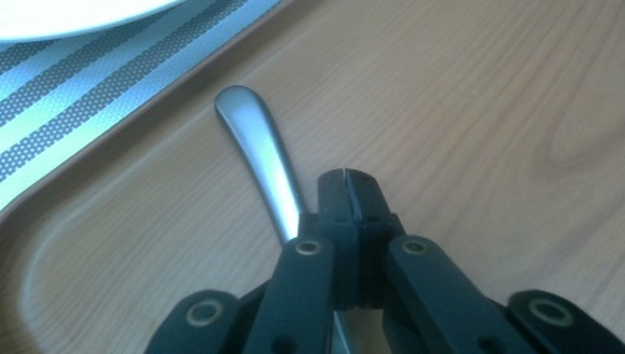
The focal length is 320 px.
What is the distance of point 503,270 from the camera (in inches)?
4.20

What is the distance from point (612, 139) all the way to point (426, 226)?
8.7cm

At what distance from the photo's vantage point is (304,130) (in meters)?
0.124

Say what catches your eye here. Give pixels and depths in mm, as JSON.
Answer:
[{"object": "metal utensil handle", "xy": [258, 148], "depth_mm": 100}]

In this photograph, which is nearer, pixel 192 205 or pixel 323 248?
pixel 323 248

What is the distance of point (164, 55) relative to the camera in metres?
0.140

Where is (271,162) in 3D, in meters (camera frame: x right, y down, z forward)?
(-0.012, -0.004, 0.098)

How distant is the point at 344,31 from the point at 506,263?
0.113m

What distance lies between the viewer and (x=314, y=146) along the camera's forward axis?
0.122m

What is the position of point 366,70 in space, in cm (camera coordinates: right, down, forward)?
(2.3, -4.5, 13.5)

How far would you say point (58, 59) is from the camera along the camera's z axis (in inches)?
5.45

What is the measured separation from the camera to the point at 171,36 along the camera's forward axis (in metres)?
0.144

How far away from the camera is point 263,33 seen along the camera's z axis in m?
0.134

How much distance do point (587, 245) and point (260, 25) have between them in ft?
0.485

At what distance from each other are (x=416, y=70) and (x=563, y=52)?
0.069m

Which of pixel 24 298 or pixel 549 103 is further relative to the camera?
pixel 549 103

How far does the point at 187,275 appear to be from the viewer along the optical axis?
0.104 m

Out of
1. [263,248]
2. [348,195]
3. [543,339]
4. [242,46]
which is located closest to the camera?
[543,339]
